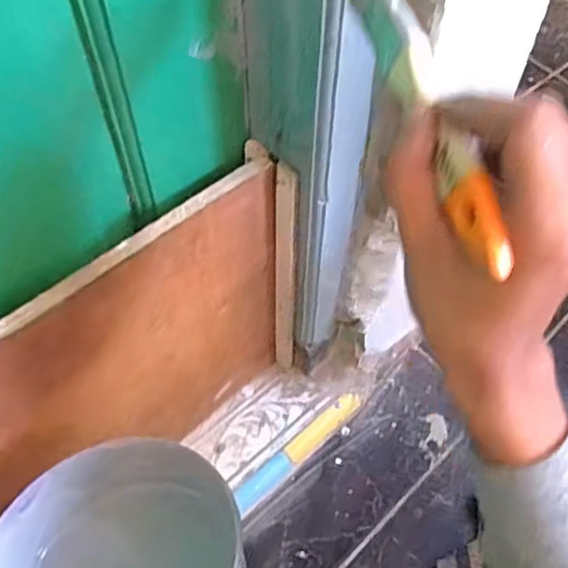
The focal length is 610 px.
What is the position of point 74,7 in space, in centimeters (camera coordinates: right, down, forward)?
(-10.5, -14.2, 31.5)

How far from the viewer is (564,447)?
260 millimetres

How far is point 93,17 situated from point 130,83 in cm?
4.6

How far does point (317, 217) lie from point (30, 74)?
0.22 metres

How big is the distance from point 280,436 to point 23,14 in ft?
1.57

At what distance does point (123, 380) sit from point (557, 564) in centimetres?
33.9

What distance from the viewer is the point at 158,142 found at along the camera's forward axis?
407 millimetres

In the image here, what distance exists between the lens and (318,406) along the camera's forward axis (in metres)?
0.68

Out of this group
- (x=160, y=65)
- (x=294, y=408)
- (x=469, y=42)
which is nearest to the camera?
(x=160, y=65)

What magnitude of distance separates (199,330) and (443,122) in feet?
1.16

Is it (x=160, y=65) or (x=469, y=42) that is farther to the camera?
(x=469, y=42)

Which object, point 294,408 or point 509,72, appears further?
point 294,408

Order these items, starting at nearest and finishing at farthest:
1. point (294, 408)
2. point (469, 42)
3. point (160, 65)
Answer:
point (160, 65)
point (469, 42)
point (294, 408)

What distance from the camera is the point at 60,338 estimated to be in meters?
0.41

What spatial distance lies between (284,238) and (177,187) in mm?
108

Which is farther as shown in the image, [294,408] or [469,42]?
[294,408]

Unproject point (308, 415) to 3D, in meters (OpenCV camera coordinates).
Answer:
(0.030, 0.138, 0.674)

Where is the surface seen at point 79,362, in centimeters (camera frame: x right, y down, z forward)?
(-13.2, 4.9, 43.7)

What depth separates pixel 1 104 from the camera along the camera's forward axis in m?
0.33

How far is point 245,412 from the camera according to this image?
679 millimetres

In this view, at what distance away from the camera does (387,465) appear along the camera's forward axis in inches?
26.12

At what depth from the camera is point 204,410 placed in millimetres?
654

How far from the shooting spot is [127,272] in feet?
1.35
